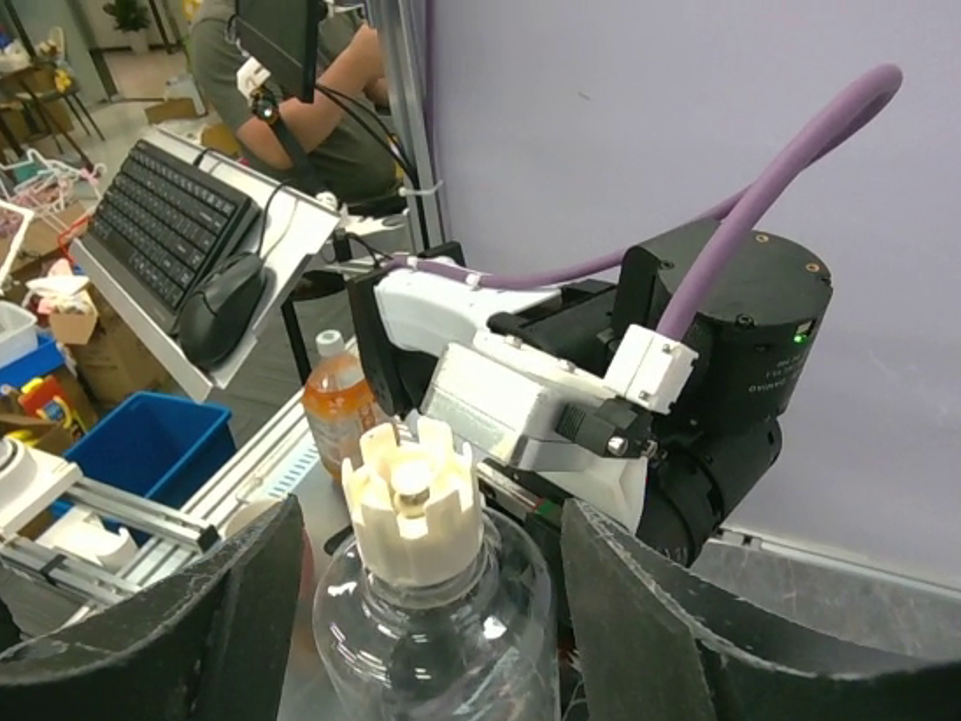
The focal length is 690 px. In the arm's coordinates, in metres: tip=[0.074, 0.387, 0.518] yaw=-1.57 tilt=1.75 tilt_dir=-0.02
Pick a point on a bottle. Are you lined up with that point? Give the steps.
Bottle: at (435, 597)
Spot straight below the gripper: (435, 532)
Offset right in the picture ≈ -0.002 m
Offset up in the picture ≈ -0.002 m
Picture right, in the arm's axes = (cos(yaw), sin(yaw)) = (cos(-1.57), sin(-1.57)) = (0.001, -1.000)
Picture up, in the arm's axes = (-sin(yaw), cos(yaw)) = (1.000, 0.001)
Move = offset right * picture right + offset up * picture up = -0.002 * (0.001, -1.000) + (-0.002) * (1.000, 0.001) = (-0.002, 0.002) m
Goal = tip + move = (0.074, 0.387) + (-0.002, 0.002) = (0.072, 0.389) m
Distance to move = sqrt((-0.002)^2 + 0.002^2) = 0.003 m
Lined up (within 0.02 m)? 0.003 < 0.02, so yes
